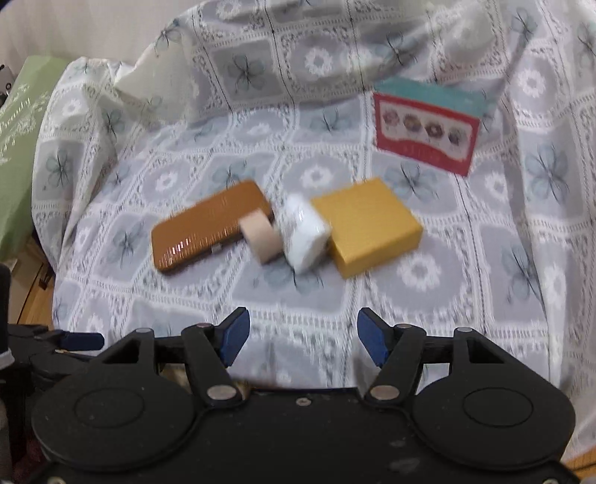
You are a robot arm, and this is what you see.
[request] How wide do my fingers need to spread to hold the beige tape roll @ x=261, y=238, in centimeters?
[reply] ~3.1 cm
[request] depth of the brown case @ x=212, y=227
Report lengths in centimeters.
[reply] ~30.1 cm
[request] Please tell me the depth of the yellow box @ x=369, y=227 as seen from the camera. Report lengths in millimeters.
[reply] ~251 mm
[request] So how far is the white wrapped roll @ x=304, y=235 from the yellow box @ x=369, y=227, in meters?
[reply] ~0.060 m
